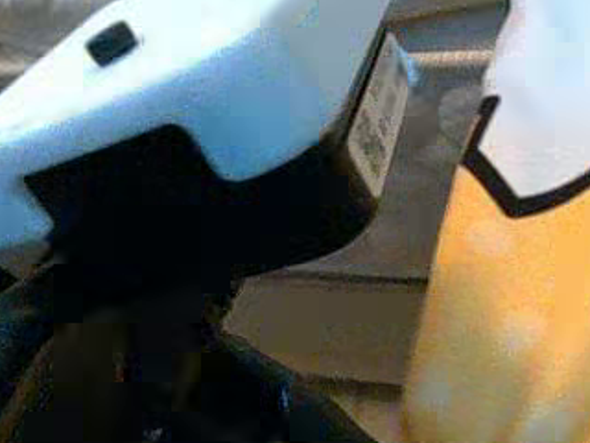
[INFO] true distance pixel (x=91, y=407) to pixel (x=205, y=102): 0.037 meters
[INFO] front-most of pixel (x=50, y=421), pixel (x=23, y=104): Pixel (x=50, y=421)
[INFO] sensor-to-pixel (x=386, y=100) distance: 0.098 meters
[INFO] pixel (x=205, y=102) depth (from camera): 0.077 meters
[INFO] est. distance pixel (x=117, y=50) to pixel (x=386, y=100): 0.034 meters
[INFO] 3D distance between pixel (x=23, y=104) and pixel (x=50, y=421): 0.042 meters
[INFO] pixel (x=118, y=397) z-depth: 0.094 meters
